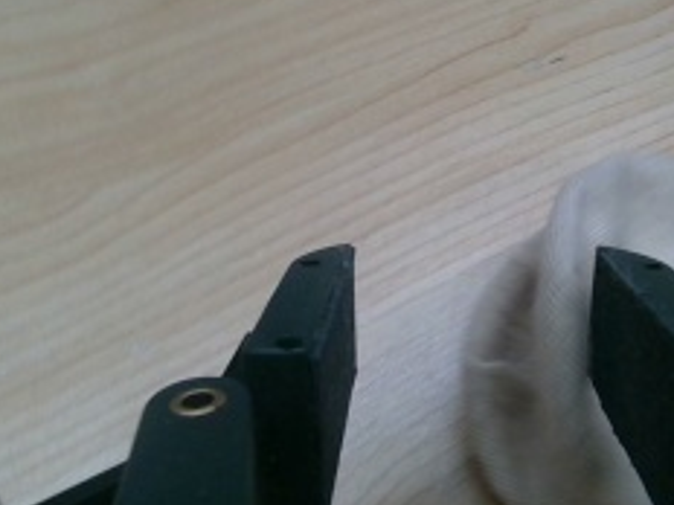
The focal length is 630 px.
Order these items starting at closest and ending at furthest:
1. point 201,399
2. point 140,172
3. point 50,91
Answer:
point 201,399, point 140,172, point 50,91

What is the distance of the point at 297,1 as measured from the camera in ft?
0.81

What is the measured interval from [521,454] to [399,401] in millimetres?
33

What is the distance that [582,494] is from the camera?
4.10 inches

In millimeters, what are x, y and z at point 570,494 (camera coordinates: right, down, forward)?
(41, 43, 106)

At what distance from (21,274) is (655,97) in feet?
0.64

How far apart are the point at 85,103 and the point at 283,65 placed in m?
0.07

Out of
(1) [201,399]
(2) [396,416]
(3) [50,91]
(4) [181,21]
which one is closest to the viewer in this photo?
(1) [201,399]

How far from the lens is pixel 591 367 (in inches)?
4.29

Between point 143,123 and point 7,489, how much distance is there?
11.4 centimetres

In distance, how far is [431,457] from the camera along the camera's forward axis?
133mm

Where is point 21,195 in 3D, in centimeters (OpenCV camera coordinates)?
(-8.9, -1.6, 19.2)

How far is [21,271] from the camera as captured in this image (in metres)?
0.17

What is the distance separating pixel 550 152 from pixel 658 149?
0.03m

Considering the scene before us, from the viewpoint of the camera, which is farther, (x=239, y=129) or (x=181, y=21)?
(x=181, y=21)

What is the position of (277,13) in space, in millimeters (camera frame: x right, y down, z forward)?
(-21, -90, 242)

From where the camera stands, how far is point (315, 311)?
8.5cm

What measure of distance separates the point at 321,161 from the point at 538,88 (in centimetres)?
7.7

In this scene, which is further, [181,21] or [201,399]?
[181,21]

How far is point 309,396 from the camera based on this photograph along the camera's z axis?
7.6cm

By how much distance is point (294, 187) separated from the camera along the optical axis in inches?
7.29

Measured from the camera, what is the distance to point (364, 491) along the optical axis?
5.13 inches

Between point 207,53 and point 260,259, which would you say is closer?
point 260,259
